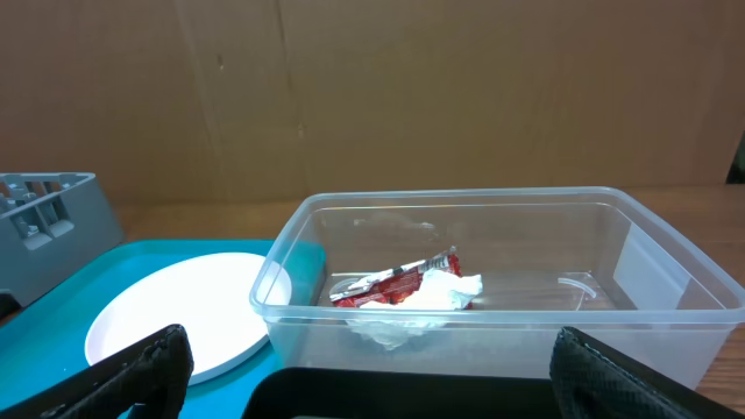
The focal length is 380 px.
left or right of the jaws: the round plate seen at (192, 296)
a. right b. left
b
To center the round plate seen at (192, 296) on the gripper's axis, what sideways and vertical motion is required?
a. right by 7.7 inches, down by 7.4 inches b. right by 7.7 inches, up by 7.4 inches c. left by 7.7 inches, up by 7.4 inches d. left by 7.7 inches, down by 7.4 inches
d
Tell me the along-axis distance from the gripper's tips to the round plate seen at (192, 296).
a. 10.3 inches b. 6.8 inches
a
